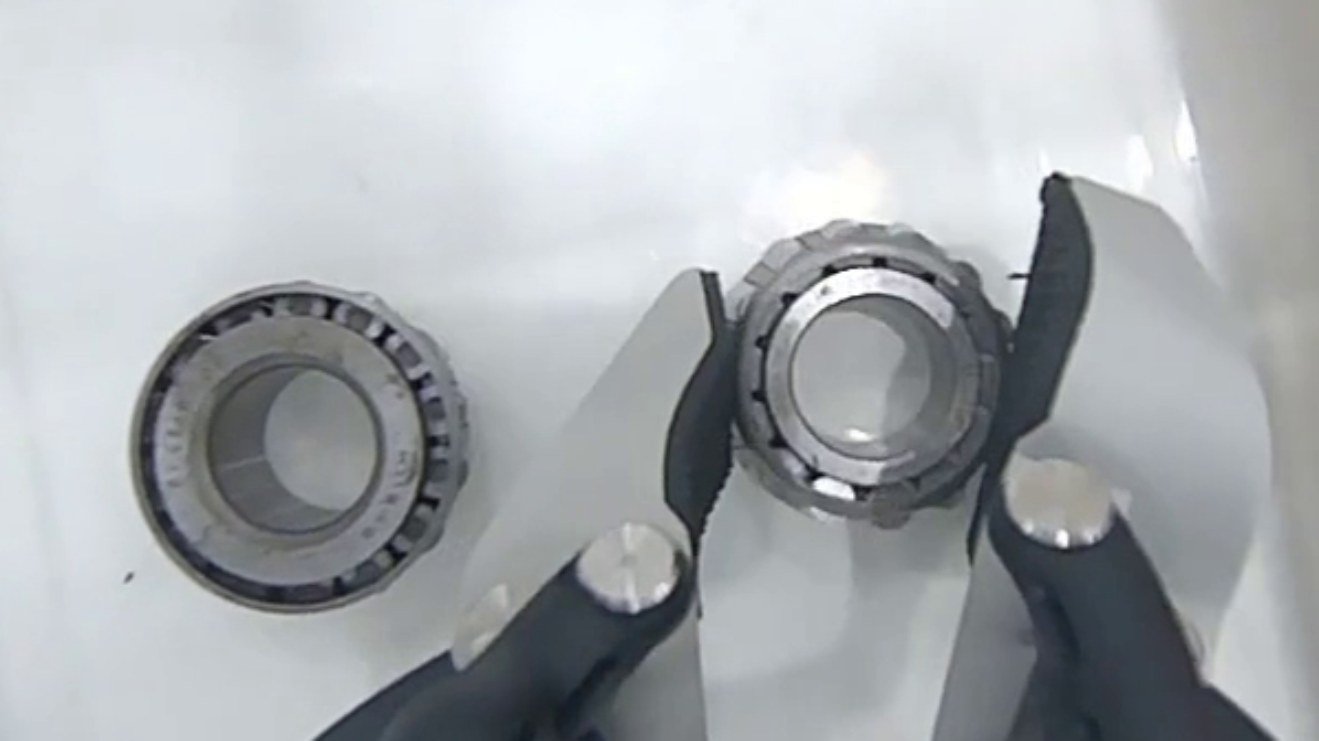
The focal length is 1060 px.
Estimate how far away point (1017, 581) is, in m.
0.085
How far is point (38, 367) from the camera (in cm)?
13.4
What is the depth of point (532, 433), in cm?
13.6
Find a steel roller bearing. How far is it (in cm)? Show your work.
Position in the image: (870, 402)
Edge pixels: (844, 517), (885, 229)
Size in pixels = sqrt((885 - 844)**2 + (517 - 229)**2) = 291 px
Physical size ~ 3.3 cm
Distance = focal length * physical size / size in pixels = 1060 * 3.3 / 291 = 12.0 cm
